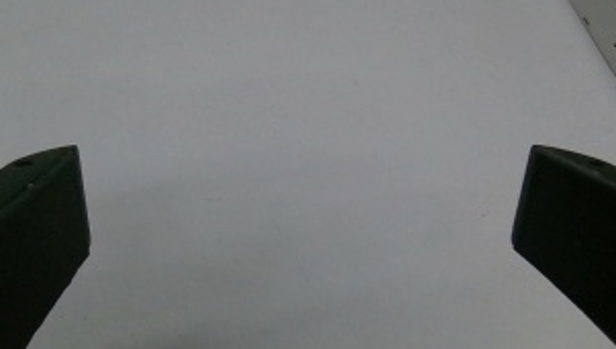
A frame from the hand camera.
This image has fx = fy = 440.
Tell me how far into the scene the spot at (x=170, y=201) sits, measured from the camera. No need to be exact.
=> 15cm
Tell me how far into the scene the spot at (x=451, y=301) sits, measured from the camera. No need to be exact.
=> 16cm
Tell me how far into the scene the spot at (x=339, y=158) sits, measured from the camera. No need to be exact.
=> 18cm
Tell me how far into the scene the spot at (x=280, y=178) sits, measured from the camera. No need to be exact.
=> 17cm
